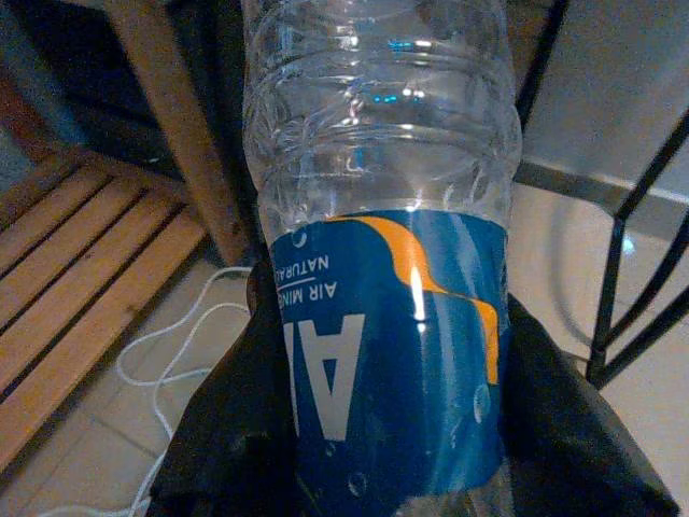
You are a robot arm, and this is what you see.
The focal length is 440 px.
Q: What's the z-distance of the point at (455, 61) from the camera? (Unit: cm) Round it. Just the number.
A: 7
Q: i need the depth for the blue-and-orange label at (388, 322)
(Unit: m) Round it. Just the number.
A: 0.06
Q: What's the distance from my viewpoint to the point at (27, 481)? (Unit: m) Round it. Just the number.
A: 0.60
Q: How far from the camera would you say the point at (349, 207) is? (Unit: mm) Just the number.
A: 62
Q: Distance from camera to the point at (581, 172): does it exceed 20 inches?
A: yes
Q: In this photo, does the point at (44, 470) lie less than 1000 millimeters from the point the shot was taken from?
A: yes
